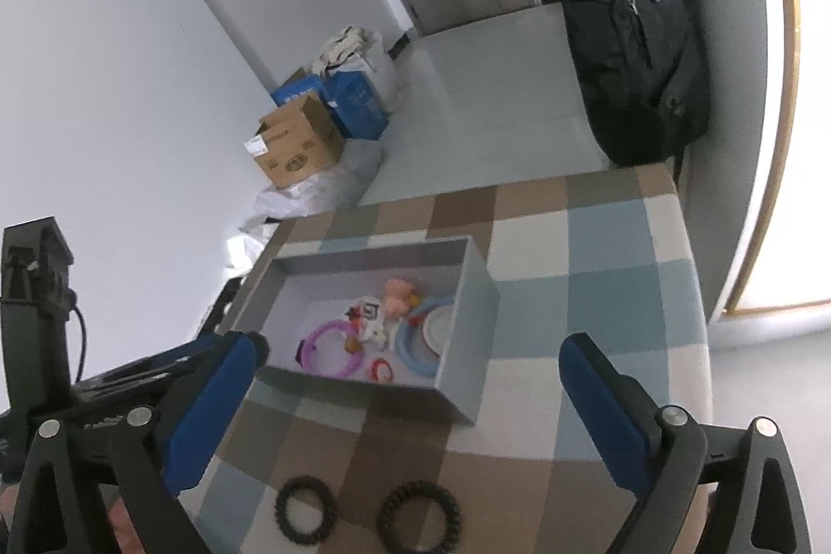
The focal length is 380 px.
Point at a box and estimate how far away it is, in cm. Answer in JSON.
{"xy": [299, 140], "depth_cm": 115.9}
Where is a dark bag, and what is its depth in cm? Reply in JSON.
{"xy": [636, 53], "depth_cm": 31.7}
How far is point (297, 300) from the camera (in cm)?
32.7
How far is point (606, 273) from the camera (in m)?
0.23
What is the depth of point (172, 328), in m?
0.96
